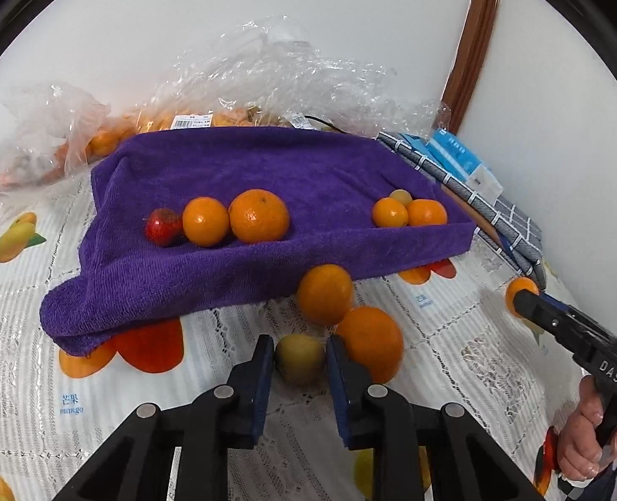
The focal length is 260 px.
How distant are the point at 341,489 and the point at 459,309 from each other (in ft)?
0.555

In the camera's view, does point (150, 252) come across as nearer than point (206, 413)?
No

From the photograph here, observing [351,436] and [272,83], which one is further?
[272,83]

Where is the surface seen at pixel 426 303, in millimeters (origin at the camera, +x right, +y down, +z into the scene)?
(94, 40, 187)

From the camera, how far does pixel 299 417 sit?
10.5cm

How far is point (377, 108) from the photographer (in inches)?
18.33

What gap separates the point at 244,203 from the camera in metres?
0.163

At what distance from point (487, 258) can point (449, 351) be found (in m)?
0.186

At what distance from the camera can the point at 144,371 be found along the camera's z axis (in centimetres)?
10.0

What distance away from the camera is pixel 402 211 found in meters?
0.219

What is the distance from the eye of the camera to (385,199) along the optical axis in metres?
0.225

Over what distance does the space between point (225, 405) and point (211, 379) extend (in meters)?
0.051

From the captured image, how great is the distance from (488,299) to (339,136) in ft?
0.914

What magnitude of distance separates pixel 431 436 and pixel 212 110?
15.75 inches

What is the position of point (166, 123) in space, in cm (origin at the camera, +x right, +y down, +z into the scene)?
(-19.2, -18.2, 28.6)

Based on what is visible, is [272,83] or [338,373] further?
[272,83]

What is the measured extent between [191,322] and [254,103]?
0.355 meters

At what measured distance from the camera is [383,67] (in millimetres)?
455

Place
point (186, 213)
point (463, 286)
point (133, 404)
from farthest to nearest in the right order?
point (463, 286), point (186, 213), point (133, 404)

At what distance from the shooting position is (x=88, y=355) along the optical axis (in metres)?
0.092

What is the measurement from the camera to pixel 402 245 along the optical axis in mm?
184

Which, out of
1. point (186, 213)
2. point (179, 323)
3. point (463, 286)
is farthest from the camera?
point (463, 286)

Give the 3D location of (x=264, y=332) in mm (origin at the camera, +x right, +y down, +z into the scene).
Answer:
(-25, 46, 137)
